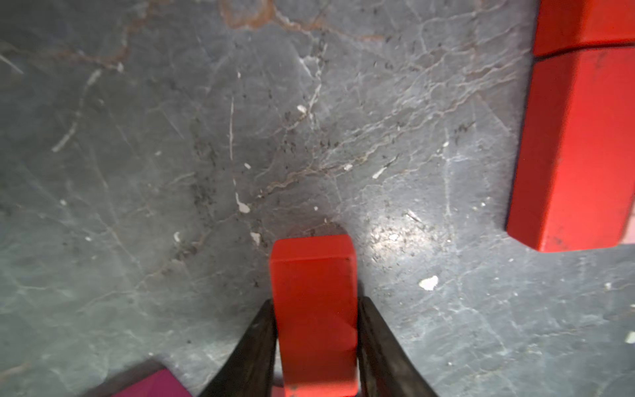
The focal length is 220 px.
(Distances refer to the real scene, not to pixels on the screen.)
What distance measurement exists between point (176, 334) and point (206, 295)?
24 mm

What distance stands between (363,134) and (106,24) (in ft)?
0.288

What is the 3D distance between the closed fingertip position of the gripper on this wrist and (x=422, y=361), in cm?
5.8

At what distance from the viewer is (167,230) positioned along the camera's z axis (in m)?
0.084

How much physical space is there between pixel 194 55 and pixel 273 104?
0.028 metres

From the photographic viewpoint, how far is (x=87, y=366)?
98 mm

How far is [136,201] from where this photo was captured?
8.1 cm

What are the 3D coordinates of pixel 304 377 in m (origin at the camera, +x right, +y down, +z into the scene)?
(-0.005, 0.065, 0.082)

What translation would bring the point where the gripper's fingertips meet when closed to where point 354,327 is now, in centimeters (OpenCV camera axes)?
(1.3, -0.5, -1.7)

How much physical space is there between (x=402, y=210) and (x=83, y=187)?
0.388 feet

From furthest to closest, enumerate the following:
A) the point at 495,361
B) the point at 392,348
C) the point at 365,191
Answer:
the point at 495,361 > the point at 365,191 > the point at 392,348

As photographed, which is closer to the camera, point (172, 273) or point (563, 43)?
point (563, 43)

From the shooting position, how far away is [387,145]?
3.18 inches

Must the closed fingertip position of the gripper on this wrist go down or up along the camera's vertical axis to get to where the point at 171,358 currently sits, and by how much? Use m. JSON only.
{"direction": "down", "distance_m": 0.020}

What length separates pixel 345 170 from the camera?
0.082 meters

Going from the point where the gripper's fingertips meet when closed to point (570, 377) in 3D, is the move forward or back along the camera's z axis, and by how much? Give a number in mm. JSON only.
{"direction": "forward", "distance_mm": 18}

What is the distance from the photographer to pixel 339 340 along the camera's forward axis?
7.9cm

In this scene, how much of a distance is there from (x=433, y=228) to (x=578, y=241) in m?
0.046

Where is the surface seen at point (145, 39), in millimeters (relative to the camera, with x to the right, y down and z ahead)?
(-54, -44, 69)

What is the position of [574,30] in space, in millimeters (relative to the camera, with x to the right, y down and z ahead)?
(74, -43, 63)

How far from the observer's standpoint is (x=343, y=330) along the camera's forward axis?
0.258 feet

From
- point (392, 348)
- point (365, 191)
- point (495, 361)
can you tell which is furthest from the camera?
point (495, 361)

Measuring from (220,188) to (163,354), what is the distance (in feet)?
0.256

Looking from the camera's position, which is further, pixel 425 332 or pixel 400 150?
pixel 425 332

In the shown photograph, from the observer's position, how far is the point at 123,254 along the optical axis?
8.6cm

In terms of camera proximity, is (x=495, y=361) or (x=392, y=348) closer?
(x=392, y=348)

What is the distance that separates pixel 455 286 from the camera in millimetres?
97
